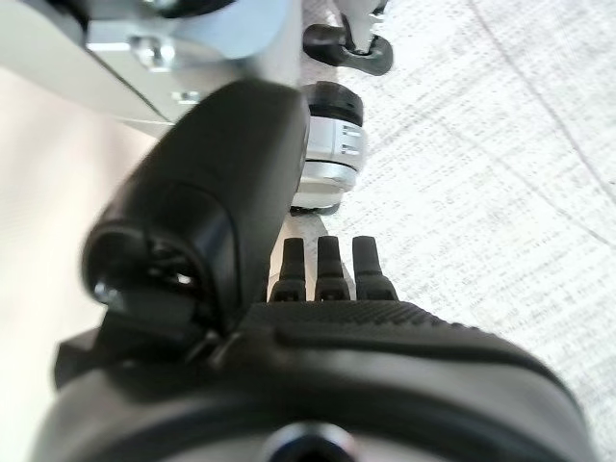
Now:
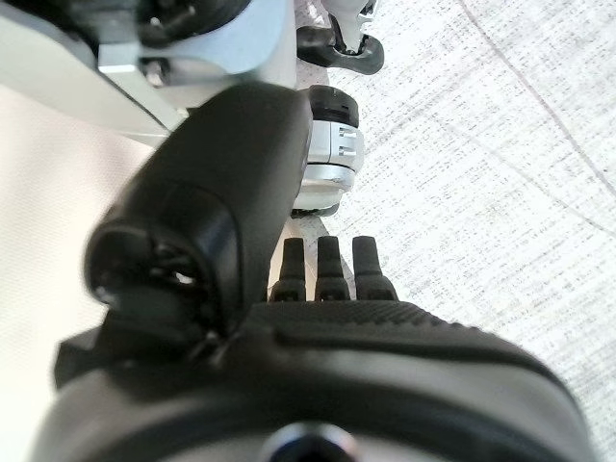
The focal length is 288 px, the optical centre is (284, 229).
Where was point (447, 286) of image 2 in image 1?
[444, 292]
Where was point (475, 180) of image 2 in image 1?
[479, 186]
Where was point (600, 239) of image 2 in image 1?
[603, 252]
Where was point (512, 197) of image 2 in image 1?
[516, 206]
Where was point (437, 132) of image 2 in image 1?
[443, 136]
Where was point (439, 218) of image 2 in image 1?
[440, 222]
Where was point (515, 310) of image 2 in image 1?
[513, 320]
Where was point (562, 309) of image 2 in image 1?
[561, 322]
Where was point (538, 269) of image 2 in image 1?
[539, 279]
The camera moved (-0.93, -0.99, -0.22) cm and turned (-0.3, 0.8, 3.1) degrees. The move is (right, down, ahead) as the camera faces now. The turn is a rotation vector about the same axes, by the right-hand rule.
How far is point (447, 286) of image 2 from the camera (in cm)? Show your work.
Same point in image 1: (444, 292)
Lens distortion: small
Without the rotation = (444, 292) rotated by (0.3, -0.8, -3.1) degrees = (442, 281)
Parallax in x = 442 - 447 = -5 px, too small to triangulate
Depth ≈ 57.0 cm
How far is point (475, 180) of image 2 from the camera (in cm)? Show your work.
Same point in image 1: (479, 186)
Lens distortion: small
Without the rotation = (479, 186) rotated by (0.3, -0.8, -3.1) degrees = (471, 175)
Parallax in y = 175 - 180 = -5 px, too small to triangulate
Depth ≈ 56.7 cm
